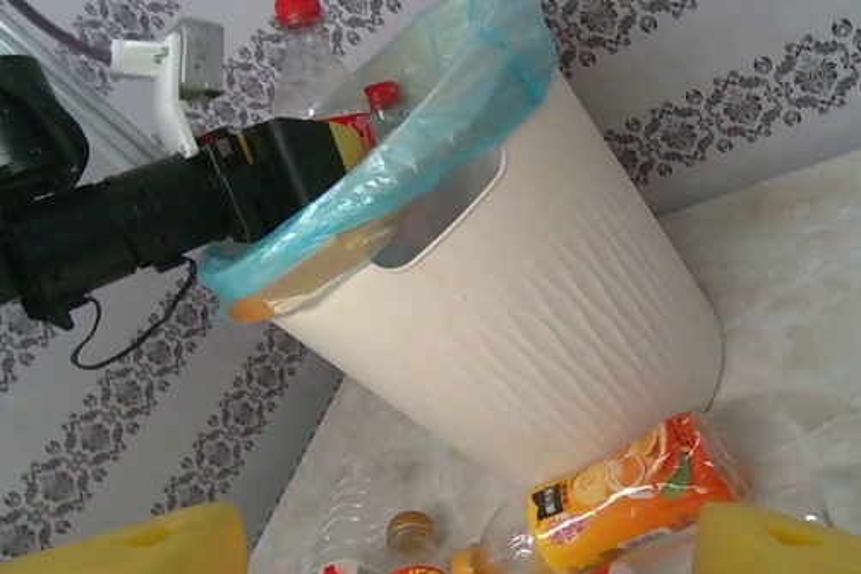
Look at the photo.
With y pointing up, when moving the mouse from the red cap at (297, 9) to the bottle at (578, 521), is the vertical offset negative or positive?
=> negative
If objects are stored in an array ordered by image column, with index 0 at the left, which gets the last index: the red cap at (297, 9) or the bottle at (578, 521)?
=> the bottle
If something struck the bottle at (578, 521) on its left as seen in the photo, would the bottle at (578, 521) move toward the edge or the middle of the frame?
=> the edge
Suppose the lens faces north horizontally: is the red cap at (297, 9) more to the west or east of the image centre?
=> west
